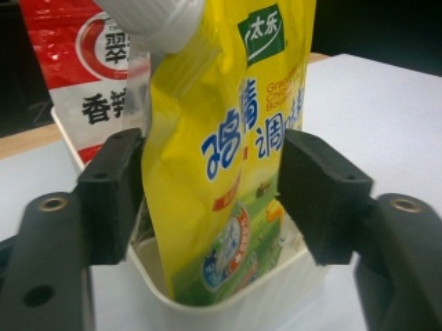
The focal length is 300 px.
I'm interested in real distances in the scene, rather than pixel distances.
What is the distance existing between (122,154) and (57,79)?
20.4 cm

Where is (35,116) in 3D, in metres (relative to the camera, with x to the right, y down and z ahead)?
(-1.019, -0.270, 1.552)

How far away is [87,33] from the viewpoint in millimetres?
255

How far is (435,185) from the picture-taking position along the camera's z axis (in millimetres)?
336

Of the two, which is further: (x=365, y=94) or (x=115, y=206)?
(x=365, y=94)

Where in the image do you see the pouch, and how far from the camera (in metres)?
(225,172), 0.120 metres

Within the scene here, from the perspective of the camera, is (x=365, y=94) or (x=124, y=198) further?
(x=365, y=94)

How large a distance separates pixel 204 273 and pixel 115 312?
4.24 inches

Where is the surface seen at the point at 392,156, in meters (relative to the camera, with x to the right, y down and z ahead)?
(0.206, -0.011, 0.380)

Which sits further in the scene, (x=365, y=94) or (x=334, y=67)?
(x=334, y=67)

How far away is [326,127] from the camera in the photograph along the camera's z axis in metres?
0.44

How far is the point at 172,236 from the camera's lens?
0.332 ft

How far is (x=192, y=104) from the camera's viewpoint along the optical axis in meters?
0.10

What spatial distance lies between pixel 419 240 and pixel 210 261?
0.289ft

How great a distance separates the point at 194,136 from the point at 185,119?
0.037 ft

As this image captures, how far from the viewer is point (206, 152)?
0.11m

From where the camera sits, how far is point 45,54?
0.23m

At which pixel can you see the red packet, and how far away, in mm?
(72, 63), 250 mm

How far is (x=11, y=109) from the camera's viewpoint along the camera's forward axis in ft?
4.83
